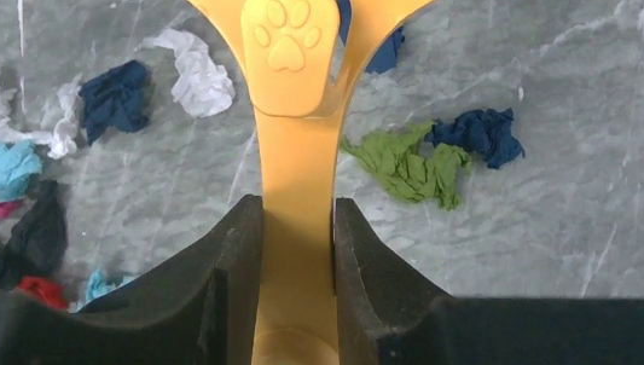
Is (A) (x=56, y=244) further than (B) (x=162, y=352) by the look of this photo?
Yes

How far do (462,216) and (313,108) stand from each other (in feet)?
0.799

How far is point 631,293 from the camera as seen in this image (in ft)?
1.075

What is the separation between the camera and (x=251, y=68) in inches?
4.35

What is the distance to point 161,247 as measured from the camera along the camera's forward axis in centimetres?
35.3

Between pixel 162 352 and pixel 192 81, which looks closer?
pixel 162 352

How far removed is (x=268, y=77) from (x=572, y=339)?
8.9 centimetres

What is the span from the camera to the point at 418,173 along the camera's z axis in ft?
1.049

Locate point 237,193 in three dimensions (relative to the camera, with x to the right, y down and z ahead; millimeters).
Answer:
(-56, 7, 348)

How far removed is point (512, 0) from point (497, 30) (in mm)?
22

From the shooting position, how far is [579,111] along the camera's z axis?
0.329 meters

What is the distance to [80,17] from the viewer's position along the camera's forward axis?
35.6 cm

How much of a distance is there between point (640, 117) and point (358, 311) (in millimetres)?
324

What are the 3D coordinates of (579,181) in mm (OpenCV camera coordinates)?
(161, -1, 329)

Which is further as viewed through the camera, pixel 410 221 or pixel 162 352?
pixel 410 221

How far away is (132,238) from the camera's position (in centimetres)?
35.4

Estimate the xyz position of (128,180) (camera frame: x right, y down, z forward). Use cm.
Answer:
(-13.1, -0.2, 35.4)

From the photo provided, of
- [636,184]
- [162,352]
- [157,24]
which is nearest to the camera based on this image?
[162,352]

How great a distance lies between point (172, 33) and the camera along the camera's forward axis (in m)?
0.350

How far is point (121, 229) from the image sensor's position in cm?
35.5

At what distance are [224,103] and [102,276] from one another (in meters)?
0.141

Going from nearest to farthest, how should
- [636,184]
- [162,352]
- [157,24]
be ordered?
[162,352] → [636,184] → [157,24]

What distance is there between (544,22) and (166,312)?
0.331 m
